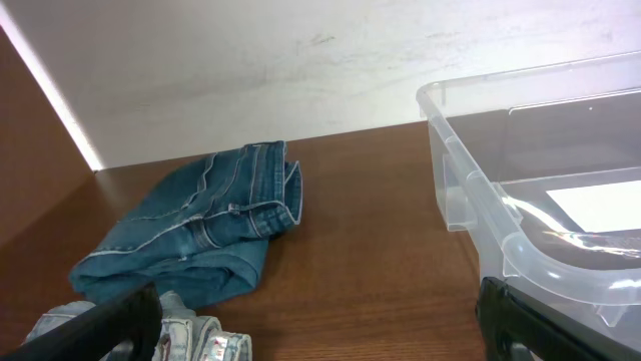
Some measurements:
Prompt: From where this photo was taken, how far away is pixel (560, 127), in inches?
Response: about 13.8 inches

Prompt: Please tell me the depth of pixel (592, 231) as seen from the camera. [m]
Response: about 0.311 metres

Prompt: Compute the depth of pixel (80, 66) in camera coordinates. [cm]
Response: about 59.2 centimetres

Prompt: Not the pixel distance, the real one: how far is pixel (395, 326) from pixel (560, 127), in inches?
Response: about 11.0 inches

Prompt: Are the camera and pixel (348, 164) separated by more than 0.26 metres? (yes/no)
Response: yes

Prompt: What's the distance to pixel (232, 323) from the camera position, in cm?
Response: about 29.8 centimetres

